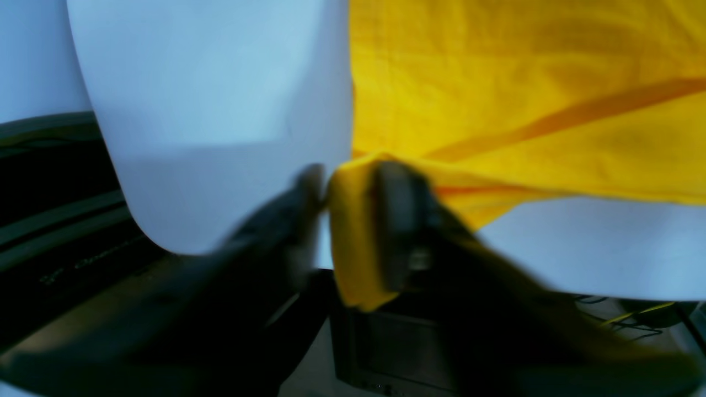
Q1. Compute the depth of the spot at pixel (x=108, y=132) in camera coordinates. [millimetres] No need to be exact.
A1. roughly 266 mm

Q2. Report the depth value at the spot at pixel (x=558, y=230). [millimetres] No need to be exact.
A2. roughly 162 mm

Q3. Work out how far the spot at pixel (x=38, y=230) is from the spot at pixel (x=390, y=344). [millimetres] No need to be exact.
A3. roughly 1007 mm

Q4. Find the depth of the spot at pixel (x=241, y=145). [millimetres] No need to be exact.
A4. roughly 217 mm

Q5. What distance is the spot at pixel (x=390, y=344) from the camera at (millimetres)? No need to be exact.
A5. roughly 609 mm

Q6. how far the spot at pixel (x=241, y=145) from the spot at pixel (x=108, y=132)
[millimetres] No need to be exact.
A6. roughly 149 mm

